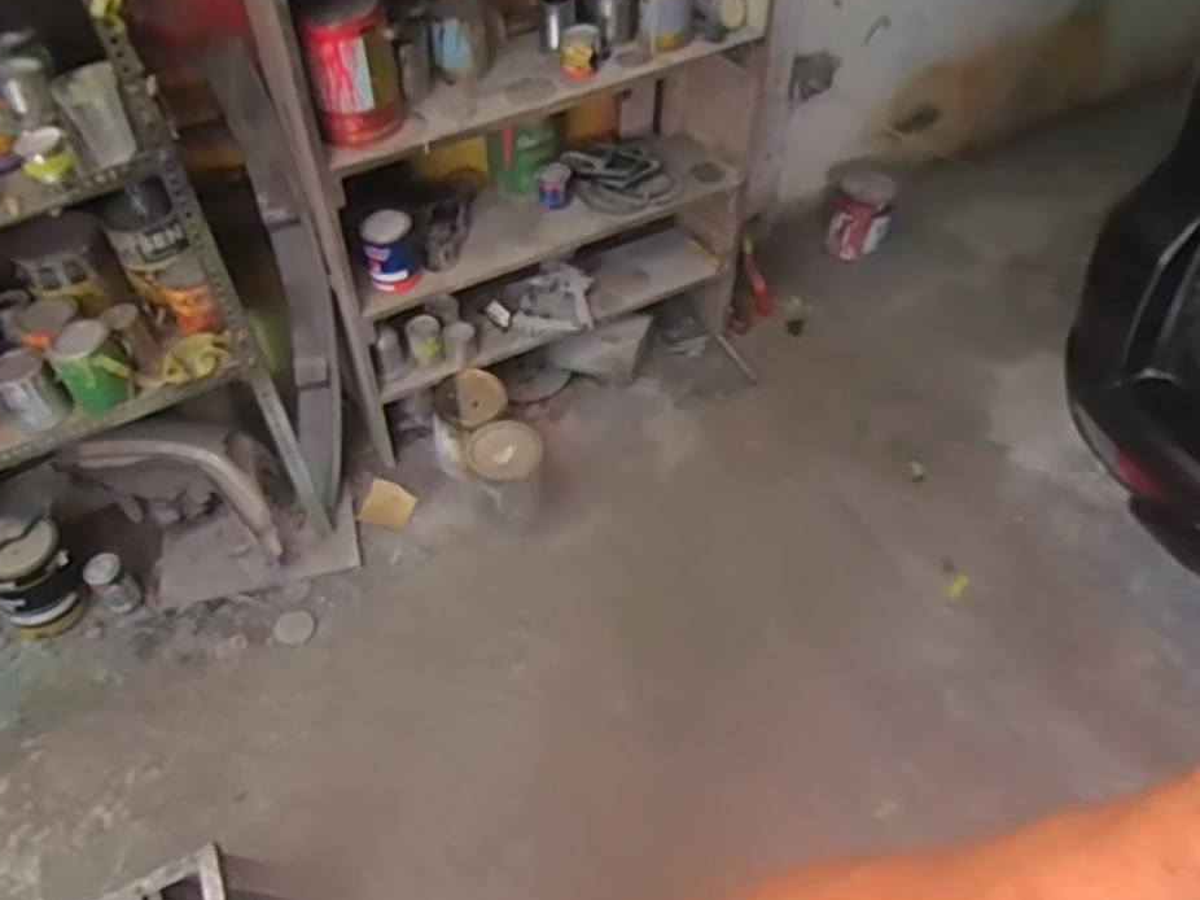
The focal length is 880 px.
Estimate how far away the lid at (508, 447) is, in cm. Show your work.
Opposite edges: (463, 451), (543, 451)
Actual span ≈ 16.3 cm
Apparent span = 543 − 463 = 80 px
Depth = focal length × actual span / apparent span = 880 × 16.3 / 80 = 179.3 cm
